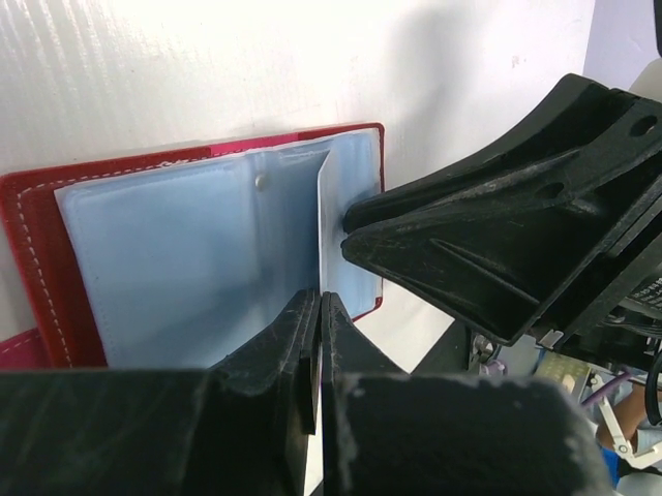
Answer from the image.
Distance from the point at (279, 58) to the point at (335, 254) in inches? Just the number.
3.5
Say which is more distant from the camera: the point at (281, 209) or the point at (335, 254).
point at (335, 254)
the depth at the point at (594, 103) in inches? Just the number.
6.4
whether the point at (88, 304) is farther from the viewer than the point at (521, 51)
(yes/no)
No.
